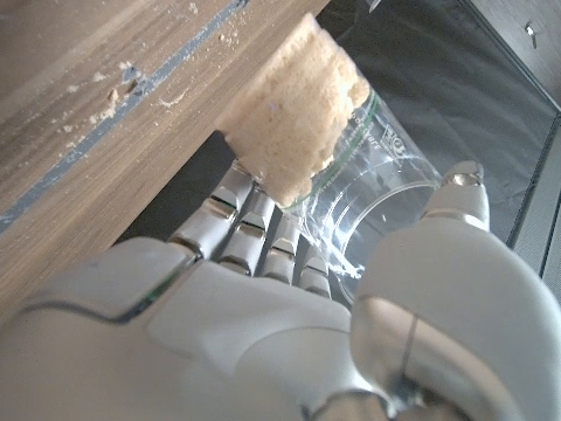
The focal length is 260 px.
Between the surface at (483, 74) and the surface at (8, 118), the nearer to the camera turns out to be the surface at (8, 118).
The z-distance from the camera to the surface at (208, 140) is 56.3 centimeters.
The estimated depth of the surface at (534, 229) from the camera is 136.6 centimeters.
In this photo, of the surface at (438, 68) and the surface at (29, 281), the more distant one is the surface at (438, 68).
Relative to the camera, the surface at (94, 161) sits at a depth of 28.3 centimeters.
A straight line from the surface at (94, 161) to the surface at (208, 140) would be 29.6 centimeters long.
